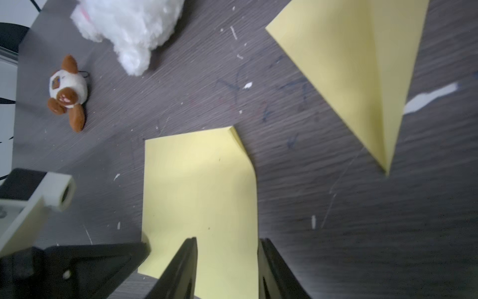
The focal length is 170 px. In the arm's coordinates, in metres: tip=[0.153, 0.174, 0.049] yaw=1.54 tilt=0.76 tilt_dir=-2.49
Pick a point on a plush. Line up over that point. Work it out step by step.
Plush: at (68, 88)
Where the gripper would land: (260, 224)
Gap right in the picture: about -0.302 m
Gap up in the picture: about 0.157 m
Picture right, in the arm's axes = (cos(yaw), sin(yaw)) = (cos(1.54), sin(1.54)) = (0.031, 1.000)
Picture up, in the arm's axes = (-sin(yaw), cos(yaw)) = (-1.000, 0.031)
Move = gap right * picture right + gap up * picture up = -0.302 * (0.031, 1.000) + 0.157 * (-1.000, 0.031) = (-0.166, -0.297) m
Goal = tip + move = (0.153, 0.174) + (-0.166, -0.297) = (-0.013, -0.123) m
Distance to move = sqrt((-0.166)^2 + (-0.297)^2) = 0.340 m
Lined up before moving (within 0.02 m)? 0.340 >= 0.02, so no
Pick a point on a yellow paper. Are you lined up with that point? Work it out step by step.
Yellow paper: at (200, 197)
Where the gripper would land: (260, 224)
Gap right in the picture: about -0.061 m
Gap up in the picture: about 0.015 m
Picture right, in the arm's axes = (cos(yaw), sin(yaw)) = (cos(1.54), sin(1.54)) = (0.031, 1.000)
Picture up, in the arm's axes = (-sin(yaw), cos(yaw)) = (-1.000, 0.031)
Move = gap right * picture right + gap up * picture up = -0.061 * (0.031, 1.000) + 0.015 * (-1.000, 0.031) = (-0.017, -0.061) m
Goal = tip + move = (0.153, 0.174) + (-0.017, -0.061) = (0.136, 0.113) m
Distance to move = sqrt((-0.017)^2 + (-0.061)^2) = 0.063 m
Lined up (within 0.02 m)? 0.063 >= 0.02, so no
